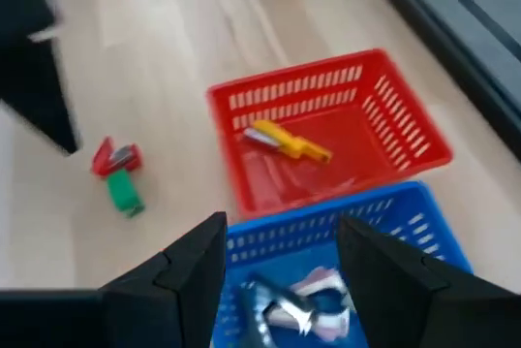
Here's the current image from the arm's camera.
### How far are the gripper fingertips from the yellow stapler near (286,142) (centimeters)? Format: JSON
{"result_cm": 16.6}

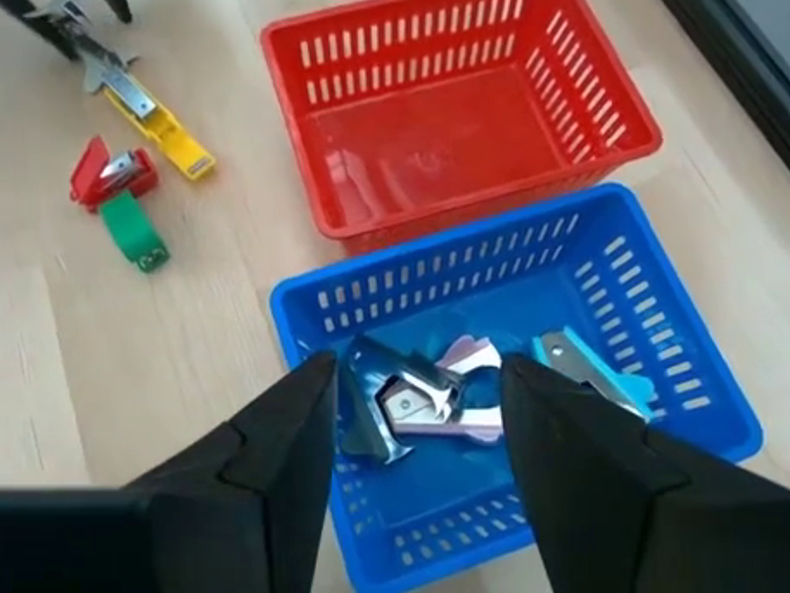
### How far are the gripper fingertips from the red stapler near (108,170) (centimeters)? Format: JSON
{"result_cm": 22.3}

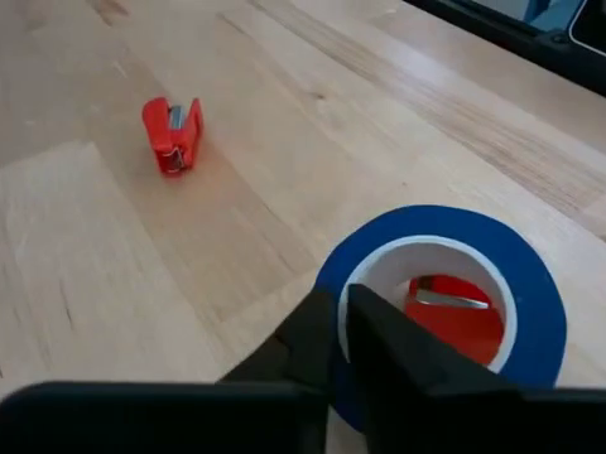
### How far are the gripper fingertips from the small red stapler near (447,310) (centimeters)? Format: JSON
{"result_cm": 3.2}

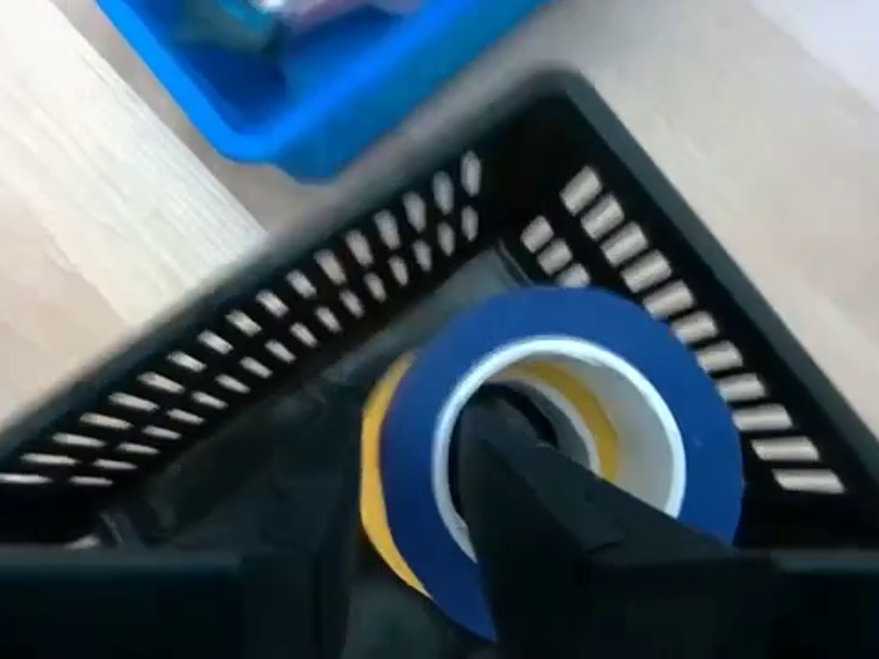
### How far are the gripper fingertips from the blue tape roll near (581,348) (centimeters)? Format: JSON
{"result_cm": 3.3}

